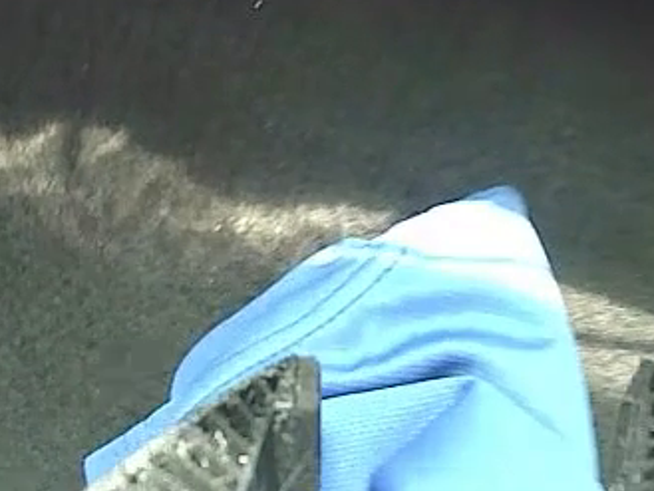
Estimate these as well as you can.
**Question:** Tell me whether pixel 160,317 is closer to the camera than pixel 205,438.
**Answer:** no

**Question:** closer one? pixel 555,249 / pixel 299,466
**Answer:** pixel 299,466

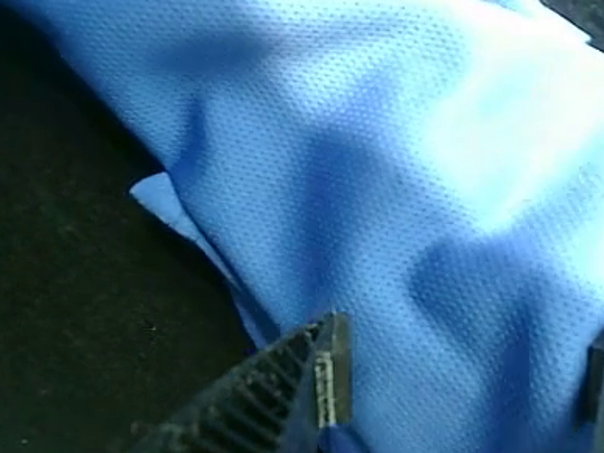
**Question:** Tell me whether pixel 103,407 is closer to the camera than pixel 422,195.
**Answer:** no

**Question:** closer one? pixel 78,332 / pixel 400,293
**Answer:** pixel 400,293

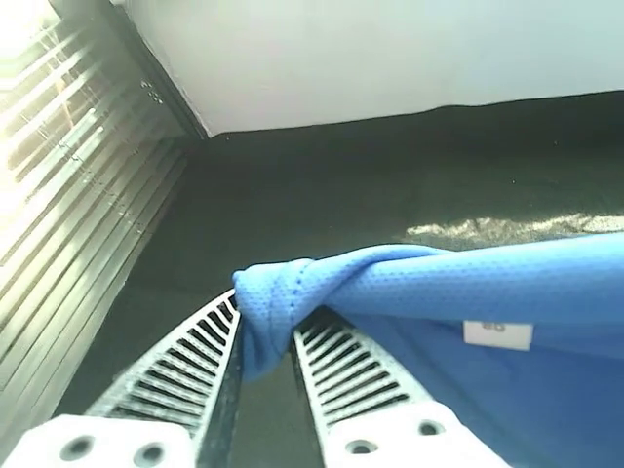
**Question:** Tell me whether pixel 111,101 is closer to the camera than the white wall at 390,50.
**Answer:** no

